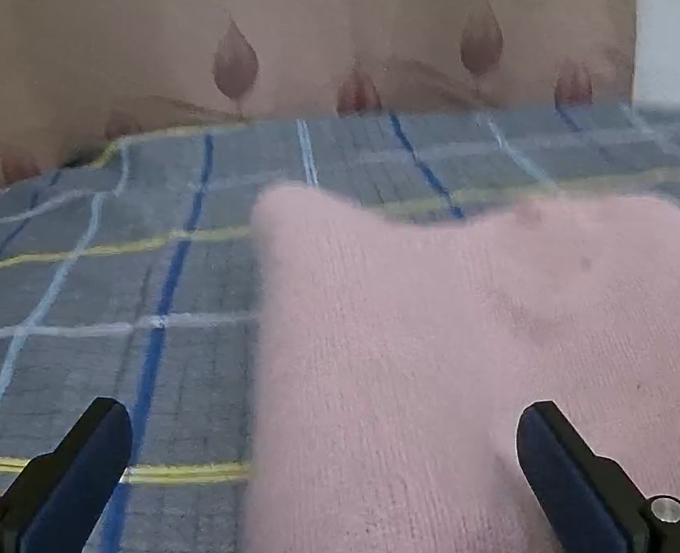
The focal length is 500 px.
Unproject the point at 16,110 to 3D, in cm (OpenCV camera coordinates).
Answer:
(-40.3, -20.6, 49.7)

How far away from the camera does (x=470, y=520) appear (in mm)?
107

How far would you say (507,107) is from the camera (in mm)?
560

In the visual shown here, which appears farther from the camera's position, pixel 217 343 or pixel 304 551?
pixel 217 343

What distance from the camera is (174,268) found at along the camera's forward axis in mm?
338

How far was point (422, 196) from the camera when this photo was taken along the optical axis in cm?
40.2

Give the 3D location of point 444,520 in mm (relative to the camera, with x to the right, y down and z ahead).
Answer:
(25, 58, 106)

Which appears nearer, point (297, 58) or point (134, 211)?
point (134, 211)

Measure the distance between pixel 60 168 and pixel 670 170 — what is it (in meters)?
0.719

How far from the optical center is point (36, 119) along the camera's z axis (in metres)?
0.513

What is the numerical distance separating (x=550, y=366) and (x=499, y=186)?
0.281m

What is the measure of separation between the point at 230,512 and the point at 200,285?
0.558 feet

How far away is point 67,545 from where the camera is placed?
0.068 meters

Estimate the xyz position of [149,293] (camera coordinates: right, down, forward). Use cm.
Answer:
(-12.6, 1.2, 31.2)

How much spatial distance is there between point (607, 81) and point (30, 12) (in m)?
0.723

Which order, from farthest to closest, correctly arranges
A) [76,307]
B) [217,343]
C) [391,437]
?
1. [76,307]
2. [217,343]
3. [391,437]

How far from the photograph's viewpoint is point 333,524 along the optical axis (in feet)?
0.346

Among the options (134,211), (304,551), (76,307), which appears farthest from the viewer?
(134,211)

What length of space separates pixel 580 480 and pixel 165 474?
17.3 centimetres

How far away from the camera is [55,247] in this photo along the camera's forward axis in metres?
0.384

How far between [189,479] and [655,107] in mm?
697

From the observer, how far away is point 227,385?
24.0cm

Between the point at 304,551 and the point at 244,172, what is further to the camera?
the point at 244,172
